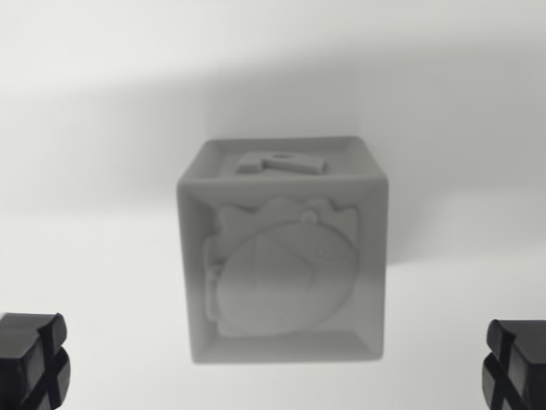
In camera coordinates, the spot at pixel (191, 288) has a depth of 0.14 m.
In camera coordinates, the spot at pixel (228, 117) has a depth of 0.18 m.
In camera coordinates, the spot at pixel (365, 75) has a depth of 0.18 m.
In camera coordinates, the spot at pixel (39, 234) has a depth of 0.20 m.
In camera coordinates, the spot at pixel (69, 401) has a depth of 0.22 m.
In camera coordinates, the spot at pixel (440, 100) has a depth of 0.18 m.
